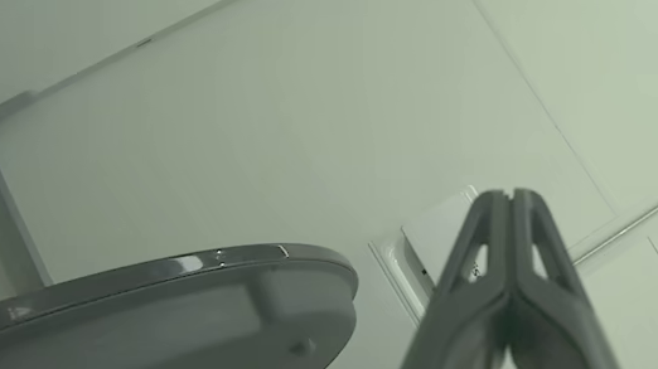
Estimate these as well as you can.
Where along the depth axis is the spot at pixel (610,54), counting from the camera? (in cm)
121.0 centimetres

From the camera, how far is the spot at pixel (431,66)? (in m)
1.265 metres

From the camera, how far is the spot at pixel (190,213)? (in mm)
1315 millimetres

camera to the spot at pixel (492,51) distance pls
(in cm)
124.8 centimetres

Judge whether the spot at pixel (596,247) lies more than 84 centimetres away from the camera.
Yes

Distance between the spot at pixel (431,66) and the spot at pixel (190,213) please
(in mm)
551 millimetres

